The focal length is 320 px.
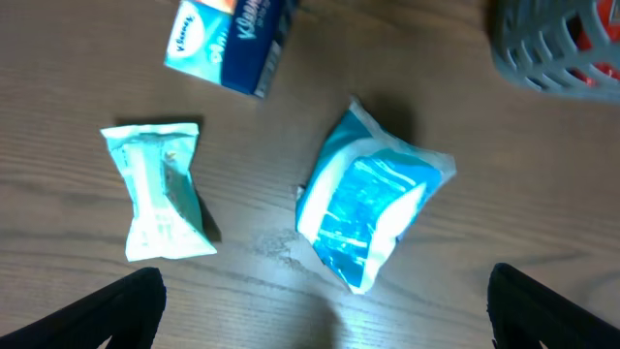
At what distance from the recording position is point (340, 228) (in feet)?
0.85

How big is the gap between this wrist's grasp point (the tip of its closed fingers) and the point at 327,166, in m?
0.16

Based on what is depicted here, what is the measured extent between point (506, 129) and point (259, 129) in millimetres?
229

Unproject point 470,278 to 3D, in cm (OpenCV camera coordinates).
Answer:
(15.4, 10.1, 30.5)

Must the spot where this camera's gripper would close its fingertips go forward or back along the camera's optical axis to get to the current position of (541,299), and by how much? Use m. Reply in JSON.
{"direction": "back", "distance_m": 0.024}

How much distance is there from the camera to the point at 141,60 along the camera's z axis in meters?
0.30

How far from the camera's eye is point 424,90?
28.7 cm

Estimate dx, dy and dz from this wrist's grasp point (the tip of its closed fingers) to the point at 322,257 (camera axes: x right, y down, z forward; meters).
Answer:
(0.009, 0.035, 0.169)

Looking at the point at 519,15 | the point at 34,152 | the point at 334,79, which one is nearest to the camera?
the point at 519,15

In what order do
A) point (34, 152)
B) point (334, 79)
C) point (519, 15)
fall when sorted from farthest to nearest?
point (34, 152) > point (334, 79) > point (519, 15)

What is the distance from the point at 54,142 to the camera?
309 millimetres

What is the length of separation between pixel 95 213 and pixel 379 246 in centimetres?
28.1

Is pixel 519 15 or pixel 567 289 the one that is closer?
pixel 519 15

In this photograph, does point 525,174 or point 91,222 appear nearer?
point 525,174

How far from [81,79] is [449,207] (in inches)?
14.70

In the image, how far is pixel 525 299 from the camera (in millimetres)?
75

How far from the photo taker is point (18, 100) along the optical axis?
306 millimetres

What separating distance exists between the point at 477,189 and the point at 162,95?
31.2 cm

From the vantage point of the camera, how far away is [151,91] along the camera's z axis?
0.30m

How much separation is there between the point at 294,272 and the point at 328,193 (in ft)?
0.36

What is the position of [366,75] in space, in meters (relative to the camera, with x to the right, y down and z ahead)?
(0.050, -0.092, 0.288)

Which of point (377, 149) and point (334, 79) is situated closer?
point (377, 149)

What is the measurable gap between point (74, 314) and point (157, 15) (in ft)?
0.99

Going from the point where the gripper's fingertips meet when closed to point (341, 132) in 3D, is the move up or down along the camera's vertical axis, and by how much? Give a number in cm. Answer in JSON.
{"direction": "up", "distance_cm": 7.0}

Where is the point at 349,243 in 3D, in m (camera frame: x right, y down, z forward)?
(0.031, 0.057, 0.263)

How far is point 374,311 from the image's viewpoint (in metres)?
0.31

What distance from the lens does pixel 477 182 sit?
29.4 cm
